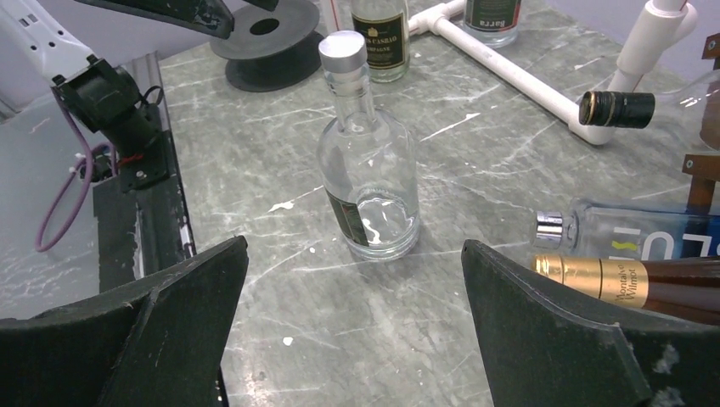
Looking at the silver cap at pixel (343, 51), you'd find the gripper off to the right in this shot.
The silver cap at pixel (343, 51) is the target; the vertical direction the bottle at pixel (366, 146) needs to travel in the image is up.
